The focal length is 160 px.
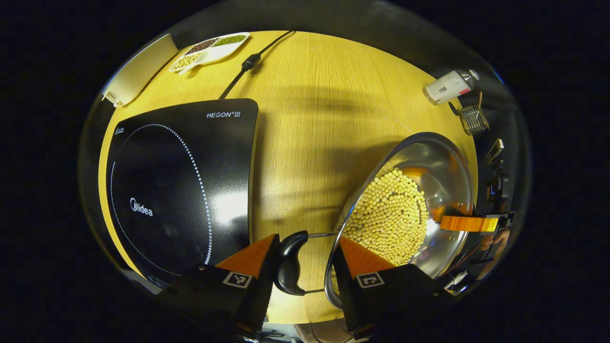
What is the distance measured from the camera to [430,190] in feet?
0.592

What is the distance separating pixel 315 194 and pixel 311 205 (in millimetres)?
16

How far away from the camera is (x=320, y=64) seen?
0.193 metres

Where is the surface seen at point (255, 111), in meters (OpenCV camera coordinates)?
(-0.048, -0.068, 0.127)

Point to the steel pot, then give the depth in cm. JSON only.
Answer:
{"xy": [431, 166], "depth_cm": 16.3}

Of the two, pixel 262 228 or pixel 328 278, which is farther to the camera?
pixel 262 228

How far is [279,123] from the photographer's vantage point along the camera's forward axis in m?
0.177

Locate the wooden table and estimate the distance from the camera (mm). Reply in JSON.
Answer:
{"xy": [310, 119], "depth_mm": 183}

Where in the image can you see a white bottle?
(450, 85)

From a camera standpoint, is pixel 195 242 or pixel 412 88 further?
pixel 412 88

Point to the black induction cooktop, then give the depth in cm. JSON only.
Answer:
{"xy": [181, 186], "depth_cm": 11.1}

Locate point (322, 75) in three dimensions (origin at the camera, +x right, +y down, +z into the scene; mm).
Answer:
(27, -181, 192)

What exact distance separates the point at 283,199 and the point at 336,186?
6.6 cm

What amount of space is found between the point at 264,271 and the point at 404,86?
1.316 ft

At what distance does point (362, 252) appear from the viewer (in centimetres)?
9.4

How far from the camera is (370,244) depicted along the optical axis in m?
0.179

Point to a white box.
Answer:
(138,71)

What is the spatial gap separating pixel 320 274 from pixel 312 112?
0.835 feet

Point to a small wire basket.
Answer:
[474,119]

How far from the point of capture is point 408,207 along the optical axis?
18.4cm

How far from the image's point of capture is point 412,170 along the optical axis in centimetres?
17.5

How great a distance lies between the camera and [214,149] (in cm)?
11.9
